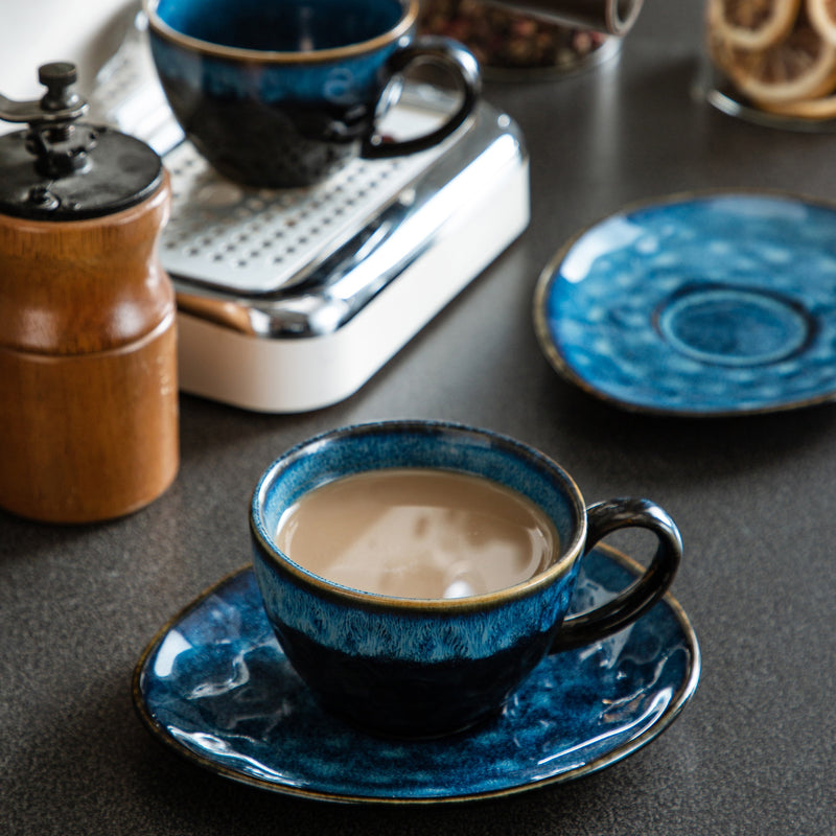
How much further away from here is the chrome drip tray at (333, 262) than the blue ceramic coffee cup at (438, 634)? 21.6 centimeters
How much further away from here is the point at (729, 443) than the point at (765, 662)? 10.2 centimeters
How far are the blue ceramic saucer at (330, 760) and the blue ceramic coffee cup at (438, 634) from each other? 5.6 centimeters
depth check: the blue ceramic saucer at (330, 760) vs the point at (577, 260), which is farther the point at (577, 260)
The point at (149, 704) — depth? 55.3 centimeters
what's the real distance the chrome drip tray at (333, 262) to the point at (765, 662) 22.2 centimeters
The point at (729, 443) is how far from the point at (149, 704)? 24.7 centimeters
